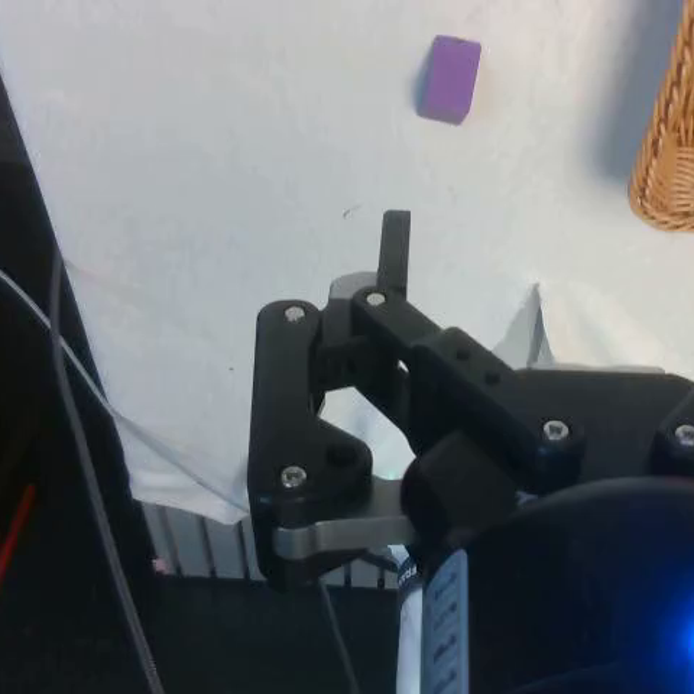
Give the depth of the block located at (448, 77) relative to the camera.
Somewhere near 540 mm.
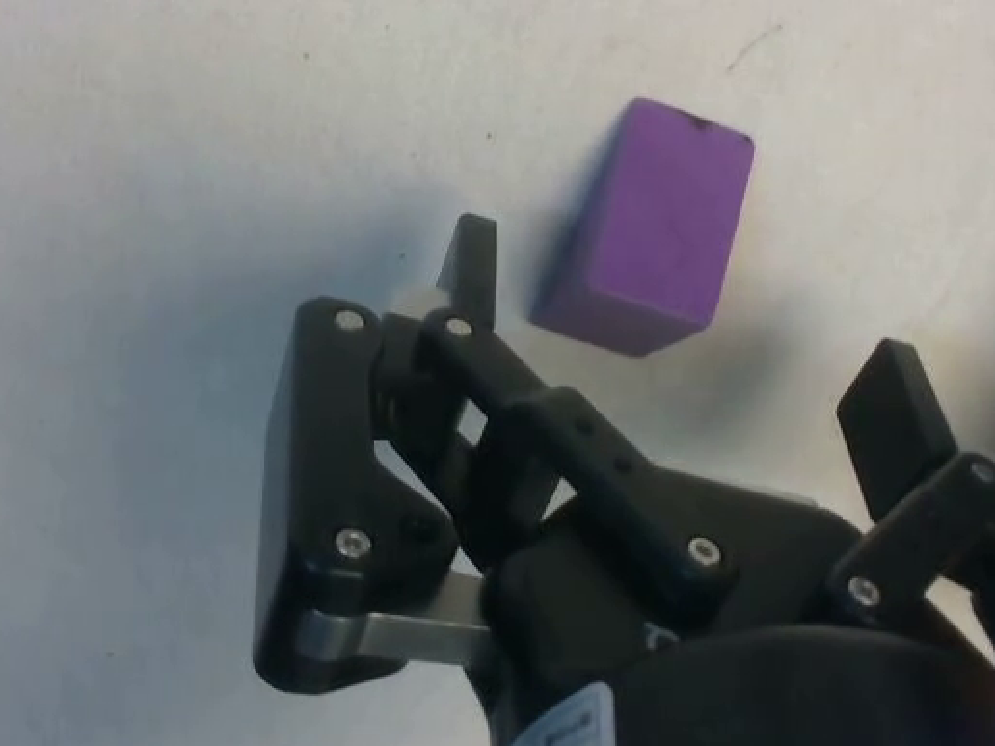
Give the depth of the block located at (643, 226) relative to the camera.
Somewhere near 240 mm.
